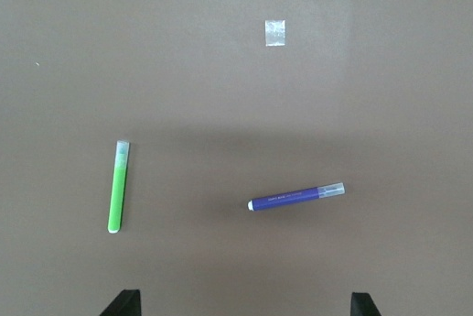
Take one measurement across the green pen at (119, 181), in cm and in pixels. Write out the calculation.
True size: about 13.7 cm
Edges: (113, 233), (124, 140)
Size in the image = sqrt((124 - 113)^2 + (233 - 140)^2) = 94 px
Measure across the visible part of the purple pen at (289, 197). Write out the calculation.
True size: about 13.5 cm
Edges: (248, 206), (344, 187)
Size in the image = sqrt((344 - 248)^2 + (206 - 187)^2) = 98 px
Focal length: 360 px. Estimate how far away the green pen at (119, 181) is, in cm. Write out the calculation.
Distance from the camera = focal length * true size / size in the image = 360 * 13.7 / 94 = 52.5 cm
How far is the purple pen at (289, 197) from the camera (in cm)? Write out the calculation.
Distance from the camera = focal length * true size / size in the image = 360 * 13.5 / 98 = 49.6 cm
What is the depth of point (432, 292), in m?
0.53
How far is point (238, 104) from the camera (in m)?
0.47
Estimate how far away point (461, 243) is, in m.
0.51
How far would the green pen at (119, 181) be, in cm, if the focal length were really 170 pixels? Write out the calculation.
Distance from the camera = focal length * true size / size in the image = 170 * 13.7 / 94 = 24.8 cm
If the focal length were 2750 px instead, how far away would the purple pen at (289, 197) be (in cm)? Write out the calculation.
Distance from the camera = focal length * true size / size in the image = 2750 * 13.5 / 98 = 378.8 cm
